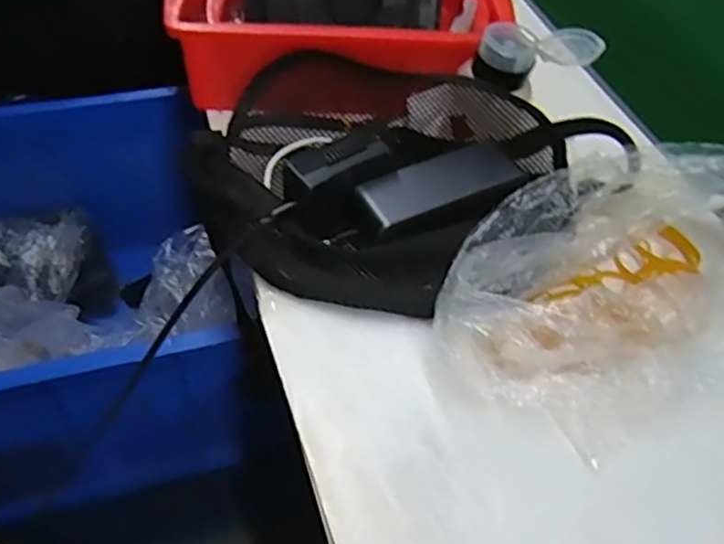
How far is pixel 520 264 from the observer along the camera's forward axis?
0.437 meters

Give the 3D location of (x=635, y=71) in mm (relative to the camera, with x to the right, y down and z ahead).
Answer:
(914, -666, 2159)

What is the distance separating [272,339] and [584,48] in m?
0.307

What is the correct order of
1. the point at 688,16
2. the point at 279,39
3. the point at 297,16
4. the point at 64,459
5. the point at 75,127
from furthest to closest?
the point at 688,16 → the point at 75,127 → the point at 64,459 → the point at 297,16 → the point at 279,39

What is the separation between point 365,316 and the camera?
44.5cm

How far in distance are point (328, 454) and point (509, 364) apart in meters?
0.123

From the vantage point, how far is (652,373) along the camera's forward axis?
388 mm

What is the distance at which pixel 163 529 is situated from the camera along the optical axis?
102.4 cm

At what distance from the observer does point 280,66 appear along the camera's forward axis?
1.682ft

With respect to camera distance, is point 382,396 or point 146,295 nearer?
point 382,396

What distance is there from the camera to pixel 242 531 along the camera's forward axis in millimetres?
1041

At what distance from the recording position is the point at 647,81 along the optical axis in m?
2.156

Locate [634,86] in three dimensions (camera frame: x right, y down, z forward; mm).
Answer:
(916, -621, 2173)

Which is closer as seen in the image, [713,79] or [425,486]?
[425,486]

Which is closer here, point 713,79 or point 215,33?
point 215,33

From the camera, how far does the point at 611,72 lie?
7.149 ft

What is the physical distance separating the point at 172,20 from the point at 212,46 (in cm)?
3.5

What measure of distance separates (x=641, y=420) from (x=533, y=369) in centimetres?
7.2

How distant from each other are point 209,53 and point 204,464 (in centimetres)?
51.3

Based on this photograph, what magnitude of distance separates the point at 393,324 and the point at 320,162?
0.122 m

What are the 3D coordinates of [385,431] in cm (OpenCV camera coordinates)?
(1.5, 9.7, 40.0)

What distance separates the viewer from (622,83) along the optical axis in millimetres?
2216

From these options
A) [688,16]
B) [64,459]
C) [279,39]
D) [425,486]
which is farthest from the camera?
[688,16]
